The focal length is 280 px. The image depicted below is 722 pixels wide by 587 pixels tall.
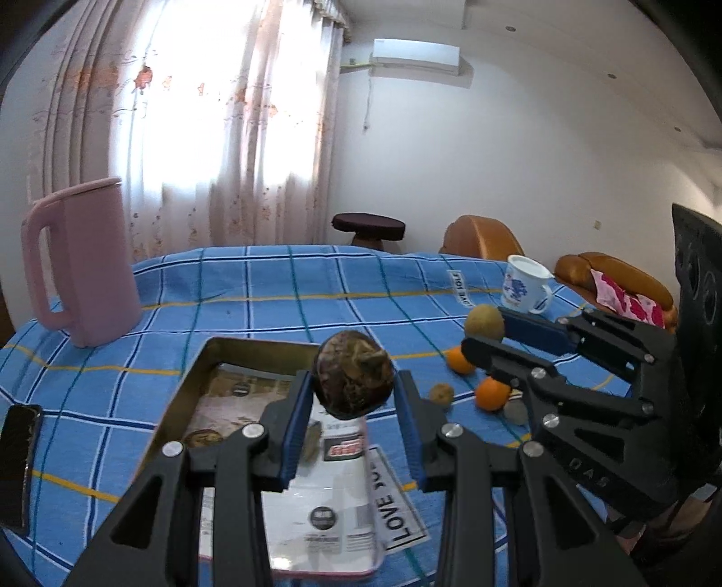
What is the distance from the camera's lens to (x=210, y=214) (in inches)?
48.56

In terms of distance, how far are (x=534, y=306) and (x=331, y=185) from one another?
2.435 meters

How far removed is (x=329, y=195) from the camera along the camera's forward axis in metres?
2.549

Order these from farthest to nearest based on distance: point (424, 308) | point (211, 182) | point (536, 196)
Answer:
1. point (536, 196)
2. point (211, 182)
3. point (424, 308)

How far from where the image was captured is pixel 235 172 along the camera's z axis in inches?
47.34

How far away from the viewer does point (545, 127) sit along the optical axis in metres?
1.735

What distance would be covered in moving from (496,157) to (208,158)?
7.722 ft

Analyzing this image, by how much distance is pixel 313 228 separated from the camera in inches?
92.34

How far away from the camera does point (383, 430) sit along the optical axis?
9.10 inches

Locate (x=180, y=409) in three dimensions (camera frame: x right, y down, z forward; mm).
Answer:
(-141, 82, 182)

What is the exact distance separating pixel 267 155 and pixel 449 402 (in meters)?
1.750

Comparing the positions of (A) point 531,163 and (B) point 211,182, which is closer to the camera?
(B) point 211,182

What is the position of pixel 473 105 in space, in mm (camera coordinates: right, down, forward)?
(1113, -1881, 1862)

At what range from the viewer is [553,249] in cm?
221.8

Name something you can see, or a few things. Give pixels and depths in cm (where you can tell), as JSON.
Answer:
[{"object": "dark phone", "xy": [18, 456]}, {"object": "stool", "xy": [368, 228], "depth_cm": 207.6}, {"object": "dark purple-brown round fruit", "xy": [353, 378], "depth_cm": 11.0}, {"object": "small brown fruit", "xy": [441, 394], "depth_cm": 25.1}, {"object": "pink jug", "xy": [88, 267]}, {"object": "metal tray", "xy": [199, 375], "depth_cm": 22.4}]

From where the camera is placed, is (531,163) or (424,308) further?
(531,163)

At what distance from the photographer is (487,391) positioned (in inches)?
9.87

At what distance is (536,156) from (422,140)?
1.149 m
